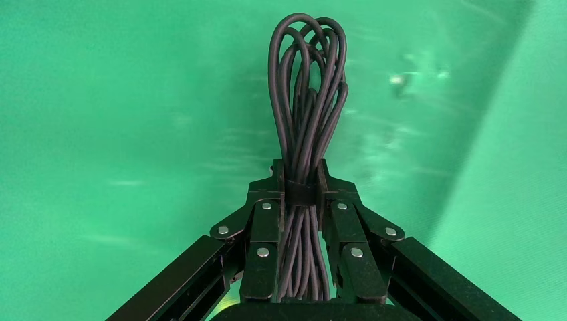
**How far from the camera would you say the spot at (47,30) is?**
19.4 cm

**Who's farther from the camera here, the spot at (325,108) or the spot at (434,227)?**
the spot at (434,227)

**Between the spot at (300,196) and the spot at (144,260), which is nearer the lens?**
the spot at (300,196)

